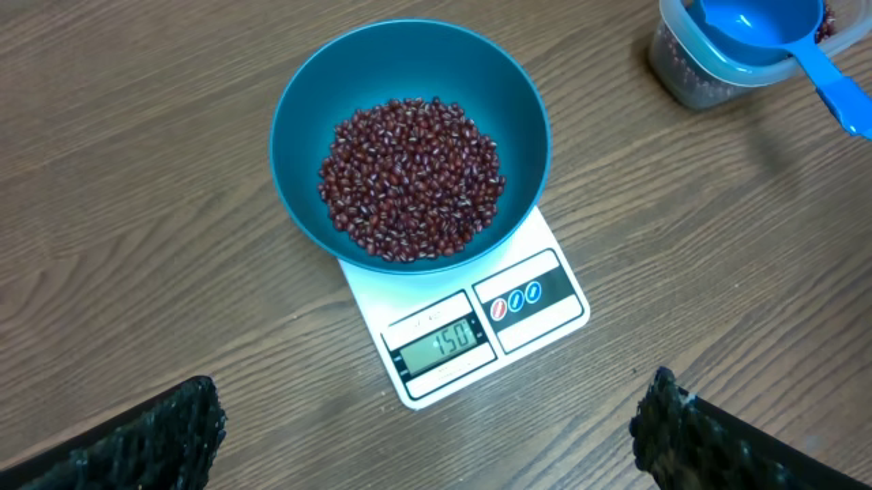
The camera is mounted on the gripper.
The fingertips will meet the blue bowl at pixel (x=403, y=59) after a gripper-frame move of 0.023 meters left, 0.054 meters up and 0.266 meters forward.
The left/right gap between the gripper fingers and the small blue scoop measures 0.279 meters right.
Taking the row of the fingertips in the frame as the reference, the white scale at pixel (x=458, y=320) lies above it.
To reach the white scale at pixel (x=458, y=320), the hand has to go right.
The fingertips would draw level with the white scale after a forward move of 0.194 meters.
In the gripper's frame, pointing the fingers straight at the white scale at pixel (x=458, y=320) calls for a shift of 0.015 meters right and 0.117 meters down.
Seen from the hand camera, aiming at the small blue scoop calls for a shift up.
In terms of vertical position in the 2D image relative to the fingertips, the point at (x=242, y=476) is further down.
